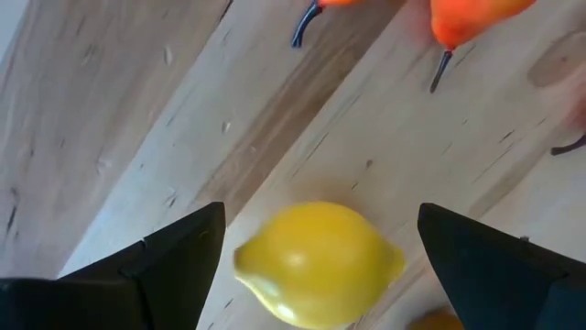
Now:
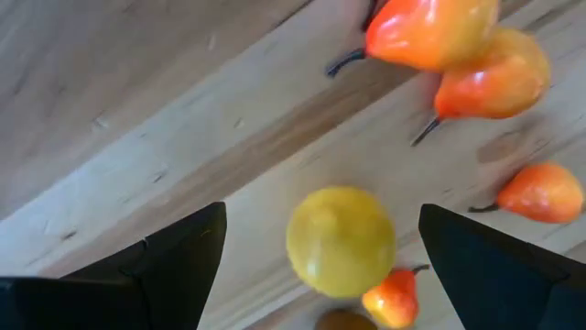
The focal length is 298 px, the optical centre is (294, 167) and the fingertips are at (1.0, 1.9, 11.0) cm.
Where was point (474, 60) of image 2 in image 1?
out of view
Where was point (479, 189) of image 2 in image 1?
[555, 121]
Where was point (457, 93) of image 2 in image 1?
[452, 6]
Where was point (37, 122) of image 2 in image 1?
[53, 178]
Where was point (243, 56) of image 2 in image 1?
[203, 56]
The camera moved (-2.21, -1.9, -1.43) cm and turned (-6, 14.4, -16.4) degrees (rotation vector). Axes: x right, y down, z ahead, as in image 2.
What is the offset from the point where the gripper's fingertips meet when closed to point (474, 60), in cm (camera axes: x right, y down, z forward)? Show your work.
Same point in image 1: out of view, so can't triangulate
Depth ≈ 9.7 cm
Right of the camera = (x - centre x) · depth / focal length = (474 - 294) · 9.7 / 298 = 5.9 cm
Down from the camera = (y - centre y) · depth / focal length = (60 - 167) · 9.7 / 298 = -3.5 cm
Offset = (right, down, depth) - fingertips = (5.9, -3.5, 9.7) - (1.0, 1.9, 11.0) = (4.9, -5.4, -1.3) cm
Is that point where the fingertips would close? no
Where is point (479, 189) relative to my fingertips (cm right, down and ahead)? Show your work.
Same point in image 1: (555, 121)
Lens distortion: small
With the camera's turn undone = (555, 121) rotated by (6, -14.4, 16.4) degrees = (453, 154)
Parallax in y = 154 - 189 = -35 px
Pixels from centre = 154 - 167 = -13 px
Depth = (focal length · move down - pixels from centre · move ahead) / parallax = (298 · (-1.9) - (-13) · (-1.43)) / (-35) = (-566.2 - 18.59) / (-35) = -584.79 / (-35) = 16.7 cm
Right of the camera = (x - centre x) · depth / focal length = (479 - 294) · 16.7 / 298 = 10.4 cm
Down from the camera = (y - centre y) · depth / focal length = (189 - 167) · 16.7 / 298 = 1.2 cm
Offset = (right, down, depth) - fingertips = (10.4, 1.2, 16.7) - (1.0, 1.9, 11.0) = (9.4, -0.7, 5.7) cm
Is that point where the fingertips would close? no
